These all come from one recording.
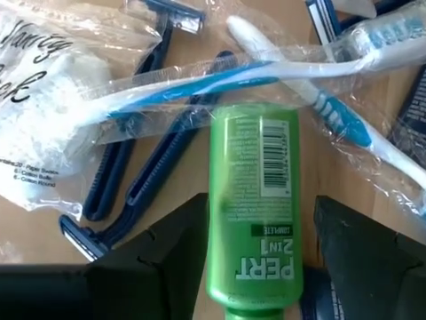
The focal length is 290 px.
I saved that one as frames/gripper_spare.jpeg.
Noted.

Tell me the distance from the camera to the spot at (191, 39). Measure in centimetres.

15.1

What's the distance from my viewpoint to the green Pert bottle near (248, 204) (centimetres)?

10.6

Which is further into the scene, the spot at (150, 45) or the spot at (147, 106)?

spot at (150, 45)

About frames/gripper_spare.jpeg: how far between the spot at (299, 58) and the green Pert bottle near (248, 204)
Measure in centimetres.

6.9

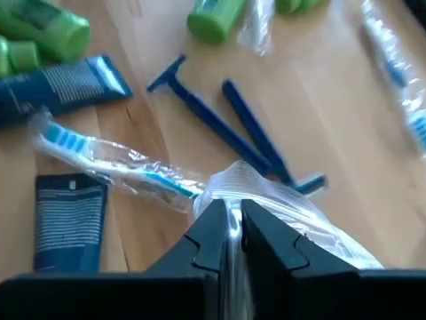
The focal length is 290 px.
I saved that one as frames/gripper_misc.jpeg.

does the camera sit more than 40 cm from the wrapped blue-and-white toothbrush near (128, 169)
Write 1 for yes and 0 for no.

0

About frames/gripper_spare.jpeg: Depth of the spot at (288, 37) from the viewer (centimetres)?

14.4

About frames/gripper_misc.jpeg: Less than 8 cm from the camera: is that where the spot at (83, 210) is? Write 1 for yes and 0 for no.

0

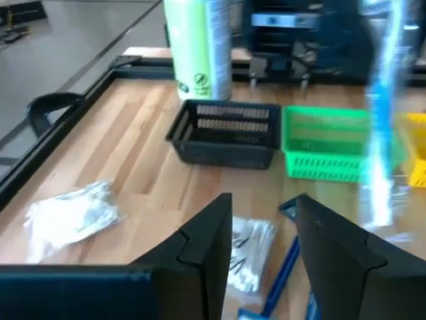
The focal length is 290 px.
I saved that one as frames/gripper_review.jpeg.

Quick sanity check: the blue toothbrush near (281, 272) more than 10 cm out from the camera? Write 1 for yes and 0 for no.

1

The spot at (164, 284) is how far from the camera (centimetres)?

3.8

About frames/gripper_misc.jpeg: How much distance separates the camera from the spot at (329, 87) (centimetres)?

26.5

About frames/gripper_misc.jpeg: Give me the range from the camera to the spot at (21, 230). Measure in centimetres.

17.1

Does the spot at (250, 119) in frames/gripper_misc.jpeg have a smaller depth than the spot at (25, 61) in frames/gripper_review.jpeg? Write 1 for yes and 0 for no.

1

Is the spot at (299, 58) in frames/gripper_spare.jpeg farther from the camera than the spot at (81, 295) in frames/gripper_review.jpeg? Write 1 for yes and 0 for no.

1

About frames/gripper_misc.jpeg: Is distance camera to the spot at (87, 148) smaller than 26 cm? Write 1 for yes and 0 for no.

1

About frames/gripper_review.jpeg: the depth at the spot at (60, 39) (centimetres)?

364.0

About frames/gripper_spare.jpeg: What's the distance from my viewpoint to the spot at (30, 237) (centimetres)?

13.2

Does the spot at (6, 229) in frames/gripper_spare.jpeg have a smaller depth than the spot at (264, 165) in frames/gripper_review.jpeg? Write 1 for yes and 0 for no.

1

